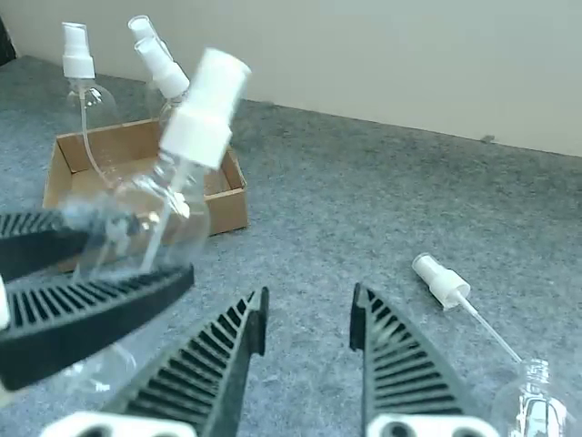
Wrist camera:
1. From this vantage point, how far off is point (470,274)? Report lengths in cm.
Maybe 31.6 centimetres.
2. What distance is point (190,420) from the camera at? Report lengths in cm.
Close to 7.7 centimetres.
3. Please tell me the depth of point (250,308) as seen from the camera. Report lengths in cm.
Point (250,308) sits about 10.9 centimetres away.
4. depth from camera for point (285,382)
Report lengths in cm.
It's 25.5 centimetres away.
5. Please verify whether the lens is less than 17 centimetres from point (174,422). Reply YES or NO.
YES.
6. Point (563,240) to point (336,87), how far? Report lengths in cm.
Just about 29.0 centimetres.
